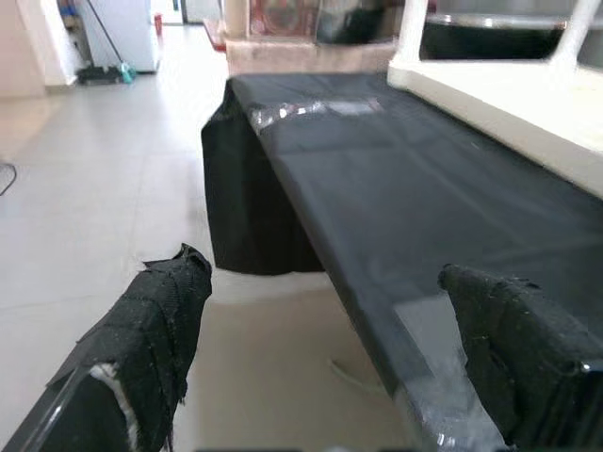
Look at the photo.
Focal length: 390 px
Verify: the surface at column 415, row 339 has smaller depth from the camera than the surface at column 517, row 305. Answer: No.
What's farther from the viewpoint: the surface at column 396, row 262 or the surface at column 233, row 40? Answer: Ranking the surface at column 396, row 262 and the surface at column 233, row 40 by depth, the farther comes out as the surface at column 233, row 40.
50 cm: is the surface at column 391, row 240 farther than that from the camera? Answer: No.
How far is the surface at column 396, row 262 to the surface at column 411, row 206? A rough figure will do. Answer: As the crow flies, the surface at column 396, row 262 to the surface at column 411, row 206 is 8 cm.
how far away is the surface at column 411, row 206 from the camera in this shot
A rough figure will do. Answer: The camera's distance to the surface at column 411, row 206 comes out to 32 cm.
